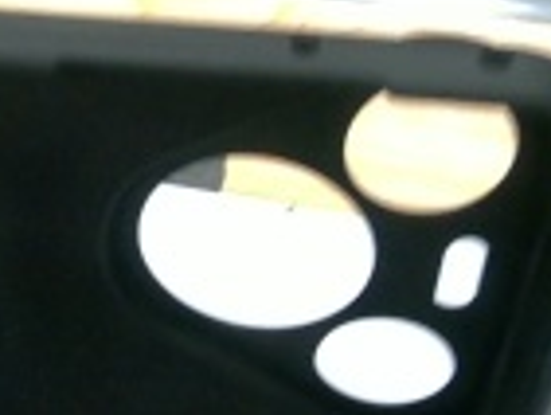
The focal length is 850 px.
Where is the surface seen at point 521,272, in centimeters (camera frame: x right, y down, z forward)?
(2.7, 0.7, 10.3)

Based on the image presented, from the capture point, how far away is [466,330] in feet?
0.361

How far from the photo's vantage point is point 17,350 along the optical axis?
10.9 cm

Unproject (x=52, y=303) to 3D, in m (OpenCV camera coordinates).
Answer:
(-0.028, 0.012, 0.104)

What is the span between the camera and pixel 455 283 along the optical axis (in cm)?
11.0

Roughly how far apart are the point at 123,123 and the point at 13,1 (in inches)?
10.19

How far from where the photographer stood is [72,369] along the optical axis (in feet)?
0.368

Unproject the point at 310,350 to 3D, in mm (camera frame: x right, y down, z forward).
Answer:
(4, 18, 111)

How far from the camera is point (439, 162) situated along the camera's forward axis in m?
0.285

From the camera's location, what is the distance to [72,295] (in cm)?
10.3

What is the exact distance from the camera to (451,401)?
11.4 cm

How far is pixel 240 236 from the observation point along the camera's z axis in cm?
25.2

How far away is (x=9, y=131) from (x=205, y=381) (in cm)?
4.5

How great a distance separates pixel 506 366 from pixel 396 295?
0.052ft

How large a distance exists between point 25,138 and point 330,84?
1.27 inches

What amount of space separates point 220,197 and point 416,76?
179 millimetres

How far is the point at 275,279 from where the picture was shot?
0.805 ft
